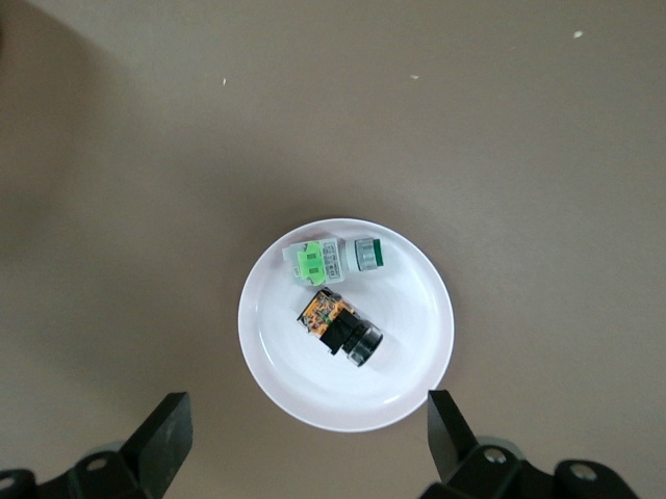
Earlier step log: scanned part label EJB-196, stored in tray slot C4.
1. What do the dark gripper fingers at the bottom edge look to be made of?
Black plastic or coated metal
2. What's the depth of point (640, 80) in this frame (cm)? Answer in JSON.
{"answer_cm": 31.1}
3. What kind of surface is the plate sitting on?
It's on a plain, smooth beige-brown surface with a few tiny white specks.
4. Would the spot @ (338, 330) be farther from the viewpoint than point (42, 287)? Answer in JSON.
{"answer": false}
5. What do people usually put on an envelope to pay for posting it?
A postage stamp
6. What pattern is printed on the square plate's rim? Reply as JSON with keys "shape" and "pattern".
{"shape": "round, not square", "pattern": "none visible, plain white"}
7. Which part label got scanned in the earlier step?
The scanned part label was EJB-196.
